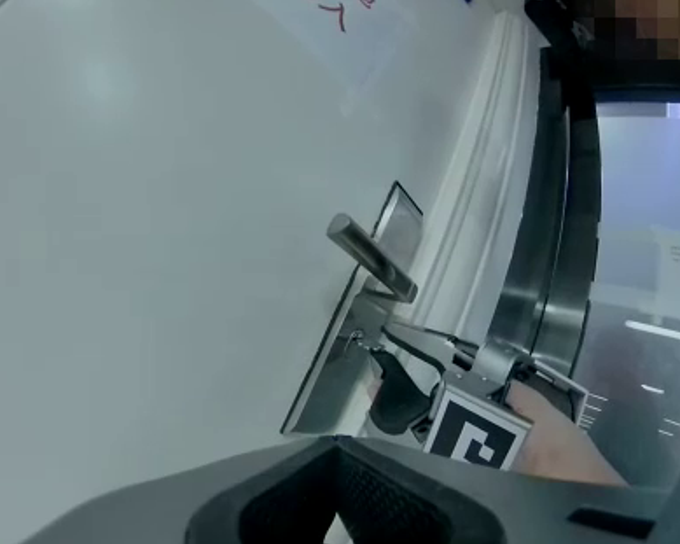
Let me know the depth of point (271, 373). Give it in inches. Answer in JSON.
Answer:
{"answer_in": 9.6}
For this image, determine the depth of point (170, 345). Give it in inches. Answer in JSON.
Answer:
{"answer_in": 7.2}
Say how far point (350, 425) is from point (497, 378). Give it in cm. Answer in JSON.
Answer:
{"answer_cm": 20.2}
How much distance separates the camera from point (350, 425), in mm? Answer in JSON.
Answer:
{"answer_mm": 295}
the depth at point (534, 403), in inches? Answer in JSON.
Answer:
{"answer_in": 6.0}
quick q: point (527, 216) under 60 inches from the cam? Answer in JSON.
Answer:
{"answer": true}
